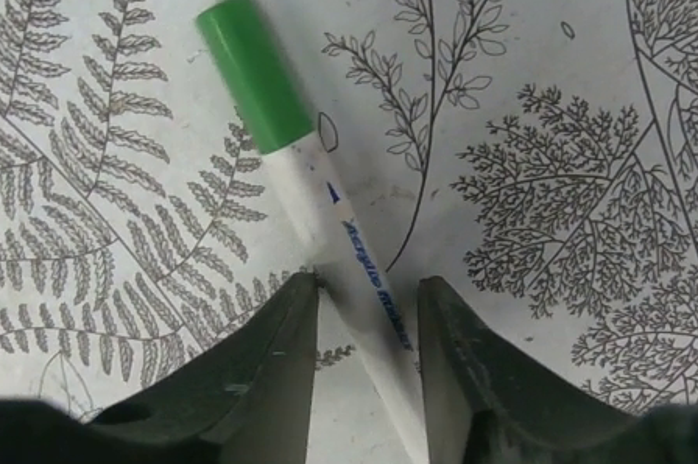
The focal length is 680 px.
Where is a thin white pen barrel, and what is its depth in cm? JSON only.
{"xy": [303, 176], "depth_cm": 14.0}
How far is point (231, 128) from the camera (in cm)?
14.5
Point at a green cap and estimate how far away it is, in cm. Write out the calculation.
Location: (234, 28)
Edge pixels: (220, 1), (289, 143)
Apparent size = √((289 − 220)² + (143 − 1)²) = 158 px
Real size ≈ 3.1 cm
Depth = focal length × real size / apparent size = 680 × 3.1 / 158 = 13.3 cm
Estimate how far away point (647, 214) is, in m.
0.145
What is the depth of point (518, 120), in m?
0.141
